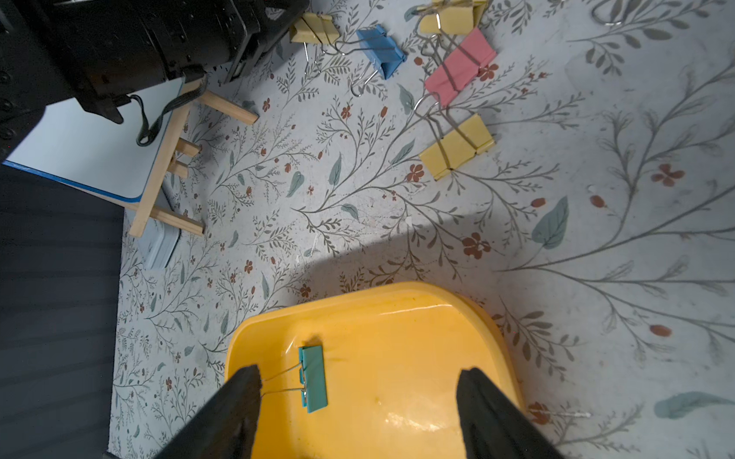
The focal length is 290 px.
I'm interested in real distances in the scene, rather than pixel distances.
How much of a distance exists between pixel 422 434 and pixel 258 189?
30.6cm

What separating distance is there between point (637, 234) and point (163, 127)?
0.445 metres

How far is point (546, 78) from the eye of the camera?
7.95 inches

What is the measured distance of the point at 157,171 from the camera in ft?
1.140

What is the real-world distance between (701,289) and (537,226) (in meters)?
0.079

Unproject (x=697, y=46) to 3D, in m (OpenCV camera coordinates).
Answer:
(0.183, -0.095, 0.162)

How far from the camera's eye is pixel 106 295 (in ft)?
2.021

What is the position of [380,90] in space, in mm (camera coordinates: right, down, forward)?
(12, -128, 281)

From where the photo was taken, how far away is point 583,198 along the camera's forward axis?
0.186 m

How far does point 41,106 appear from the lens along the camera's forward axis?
0.536 feet

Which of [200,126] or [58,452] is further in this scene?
[58,452]

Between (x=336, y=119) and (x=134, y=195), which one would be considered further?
(x=134, y=195)

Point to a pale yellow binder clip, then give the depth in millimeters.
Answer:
(314,28), 301 millimeters

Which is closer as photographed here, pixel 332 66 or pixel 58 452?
pixel 332 66

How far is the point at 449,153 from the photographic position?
8.83 inches

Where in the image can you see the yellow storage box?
(363, 295)

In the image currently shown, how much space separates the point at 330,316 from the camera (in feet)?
0.909

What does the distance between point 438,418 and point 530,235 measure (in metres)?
0.141

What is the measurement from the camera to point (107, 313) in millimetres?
611
